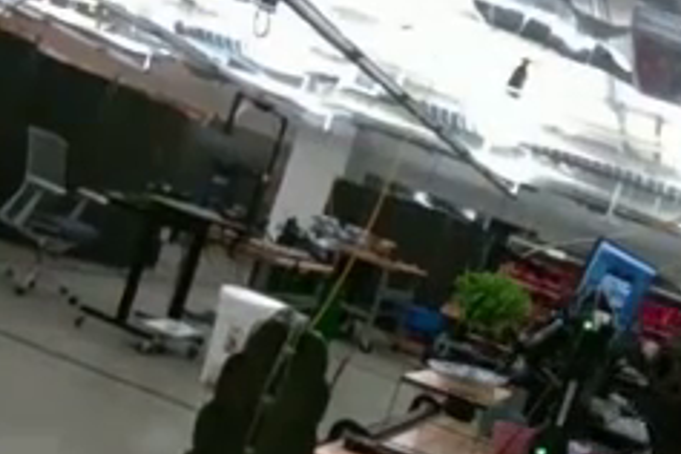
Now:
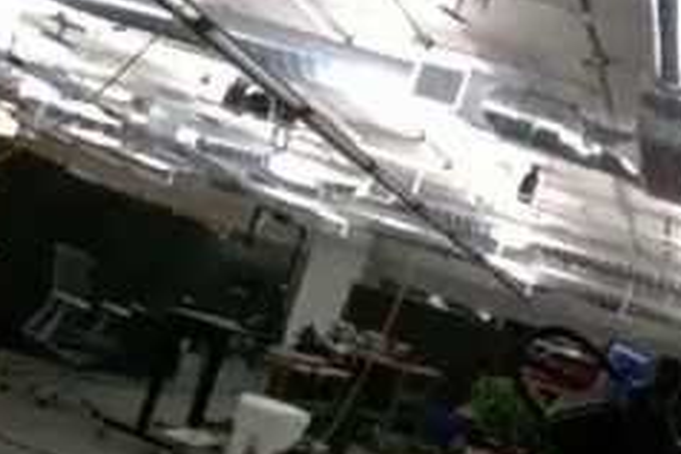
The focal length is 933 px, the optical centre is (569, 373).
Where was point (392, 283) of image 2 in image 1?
[376, 177]
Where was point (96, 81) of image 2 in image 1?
out of view
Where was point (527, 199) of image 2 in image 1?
[516, 94]
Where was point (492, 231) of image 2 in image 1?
[479, 127]
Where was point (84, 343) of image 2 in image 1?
[61, 229]
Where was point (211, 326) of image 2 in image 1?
[190, 215]
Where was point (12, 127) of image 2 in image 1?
out of view
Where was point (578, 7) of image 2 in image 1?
out of view
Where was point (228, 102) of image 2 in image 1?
out of view
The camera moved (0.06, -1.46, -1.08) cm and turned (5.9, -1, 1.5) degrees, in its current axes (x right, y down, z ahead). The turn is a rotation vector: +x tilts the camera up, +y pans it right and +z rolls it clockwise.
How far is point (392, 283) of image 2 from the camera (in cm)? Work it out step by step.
Match in image 1: (376, 177)
Lens distortion: small
Corrected for the turn = (376, 177) rotated by (-5.9, 1, -1.5) degrees = (392, 281)
Disparity in y = 281 - 283 = -2 px, too small to triangulate
Estimated depth: about 582.5 cm
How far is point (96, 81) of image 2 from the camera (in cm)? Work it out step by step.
Match in image 1: out of view, so can't triangulate
Estimated depth: about 553.8 cm
